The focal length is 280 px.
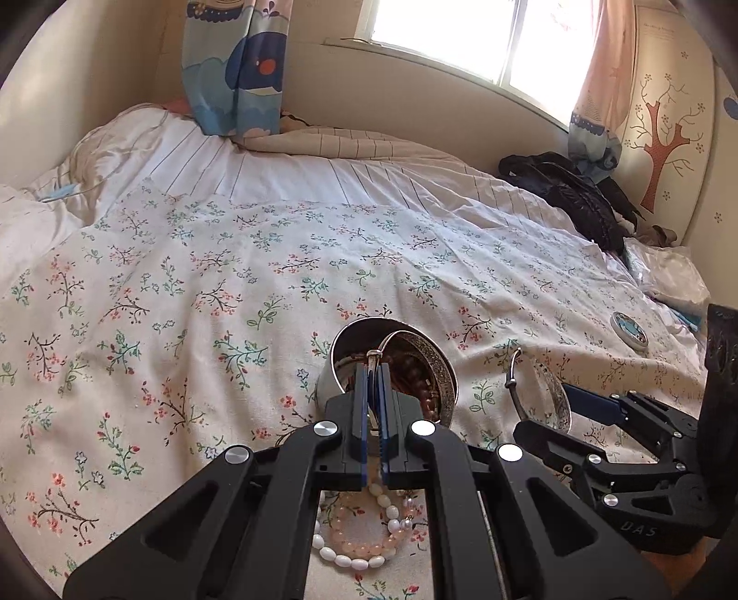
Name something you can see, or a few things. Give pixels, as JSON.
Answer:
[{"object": "silver bangle", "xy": [436, 365]}]

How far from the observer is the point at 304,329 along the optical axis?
0.811 feet

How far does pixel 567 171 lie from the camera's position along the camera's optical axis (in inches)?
31.30

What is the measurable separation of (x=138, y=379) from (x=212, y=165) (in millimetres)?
550

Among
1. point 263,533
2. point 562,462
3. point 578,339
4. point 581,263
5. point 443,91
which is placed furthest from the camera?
point 443,91

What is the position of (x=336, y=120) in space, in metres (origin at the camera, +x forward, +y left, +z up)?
(0.868, 0.108, 0.643)

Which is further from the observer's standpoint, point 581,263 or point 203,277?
point 581,263

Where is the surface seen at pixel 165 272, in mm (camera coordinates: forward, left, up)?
(259, 224, 32)

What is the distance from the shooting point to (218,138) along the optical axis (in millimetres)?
618

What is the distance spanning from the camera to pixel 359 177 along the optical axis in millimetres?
647

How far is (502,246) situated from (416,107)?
742 millimetres

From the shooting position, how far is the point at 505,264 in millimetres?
433

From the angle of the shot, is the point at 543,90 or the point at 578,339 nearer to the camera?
the point at 578,339

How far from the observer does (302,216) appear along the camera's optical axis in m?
0.436

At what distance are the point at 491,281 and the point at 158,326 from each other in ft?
1.307

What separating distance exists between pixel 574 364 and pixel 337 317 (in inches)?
10.64

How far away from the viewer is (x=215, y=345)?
20.9cm

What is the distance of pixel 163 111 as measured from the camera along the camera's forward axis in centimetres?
49.0
